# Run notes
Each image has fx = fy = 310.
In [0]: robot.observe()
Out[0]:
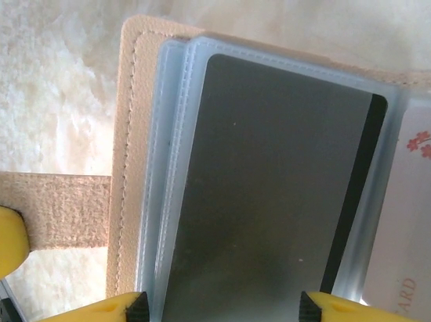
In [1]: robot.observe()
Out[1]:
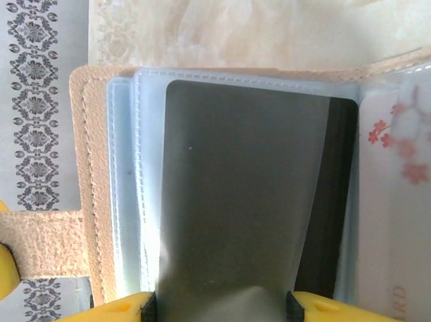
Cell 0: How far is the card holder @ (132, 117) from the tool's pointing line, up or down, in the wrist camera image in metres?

up: 0.055 m

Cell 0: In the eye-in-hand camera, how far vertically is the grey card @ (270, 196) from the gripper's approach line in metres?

up: 0.032 m

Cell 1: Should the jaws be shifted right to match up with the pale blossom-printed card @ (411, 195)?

yes

